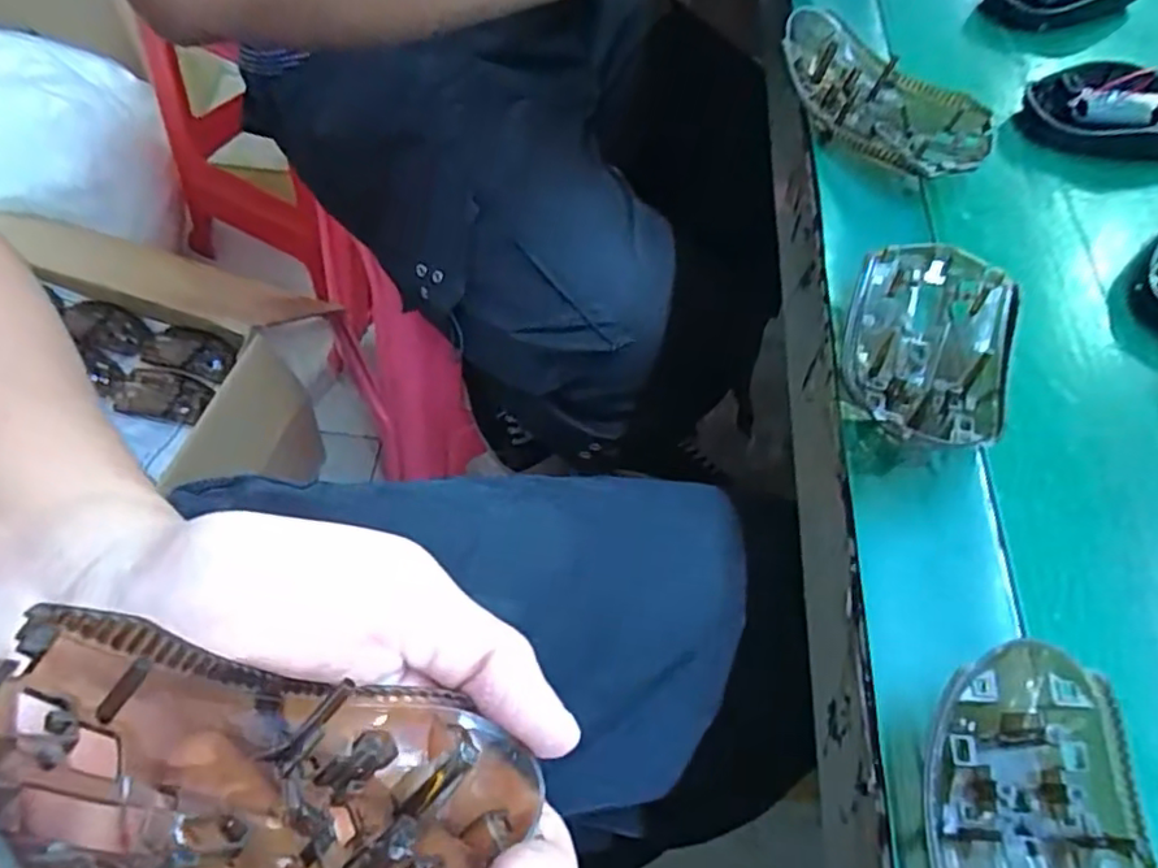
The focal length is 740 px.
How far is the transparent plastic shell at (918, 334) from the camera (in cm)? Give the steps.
Edges: (933, 243), (934, 446)
Actual size ≈ 7.7 cm
Size in the image = √((934 − 933)² + (446 − 243)²) = 203 px
Depth = focal length × actual size ÷ size in the image = 740 × 7.7 ÷ 203 = 28.1 cm
